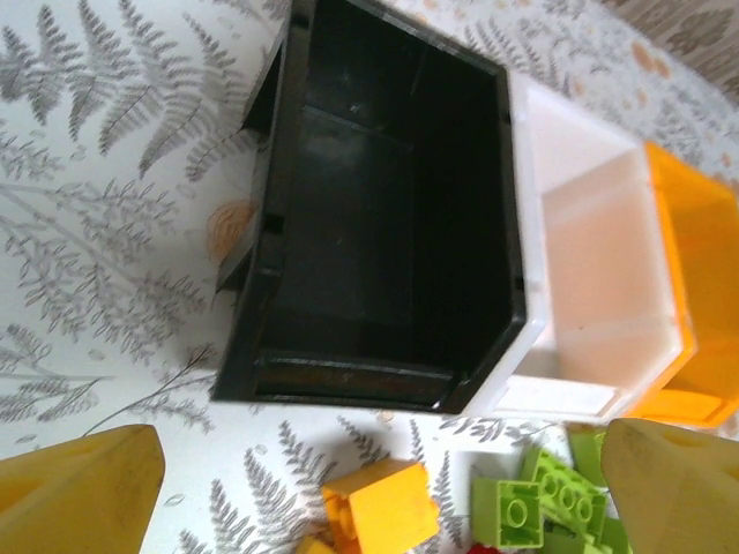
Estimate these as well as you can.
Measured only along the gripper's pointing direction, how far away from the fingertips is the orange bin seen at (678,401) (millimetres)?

167

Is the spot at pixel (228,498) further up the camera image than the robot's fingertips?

no

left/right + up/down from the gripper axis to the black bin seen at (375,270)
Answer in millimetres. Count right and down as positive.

(-1, 36)

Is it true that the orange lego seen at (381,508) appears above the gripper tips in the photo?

no

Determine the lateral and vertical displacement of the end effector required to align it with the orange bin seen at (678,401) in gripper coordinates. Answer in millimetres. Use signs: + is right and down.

(205, 136)

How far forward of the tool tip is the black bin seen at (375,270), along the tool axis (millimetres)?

162

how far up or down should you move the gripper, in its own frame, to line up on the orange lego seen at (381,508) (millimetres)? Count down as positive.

99

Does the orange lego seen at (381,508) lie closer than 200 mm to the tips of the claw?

yes

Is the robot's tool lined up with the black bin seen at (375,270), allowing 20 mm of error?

no

